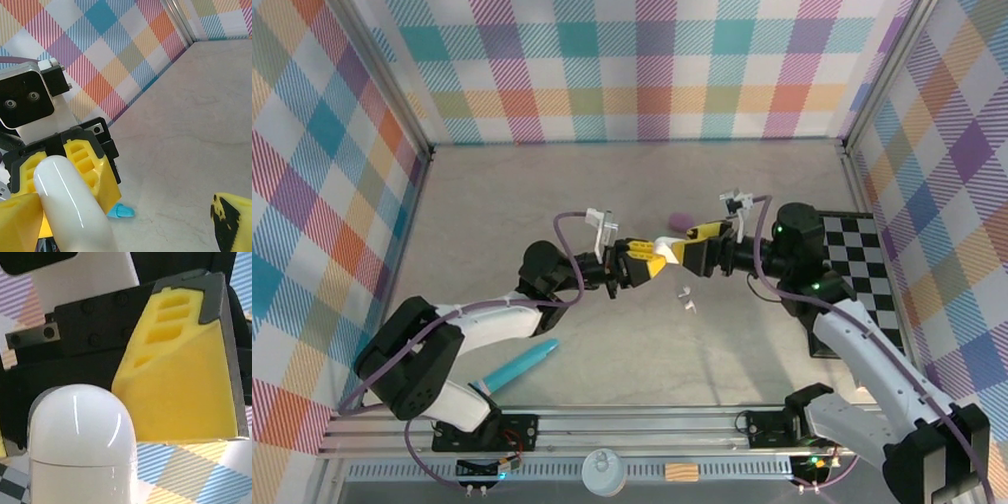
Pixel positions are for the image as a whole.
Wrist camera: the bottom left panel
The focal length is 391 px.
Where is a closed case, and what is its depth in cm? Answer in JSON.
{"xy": [80, 484], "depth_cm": 7.0}
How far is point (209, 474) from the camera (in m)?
0.732
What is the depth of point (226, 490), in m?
0.741
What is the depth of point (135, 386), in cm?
9.6
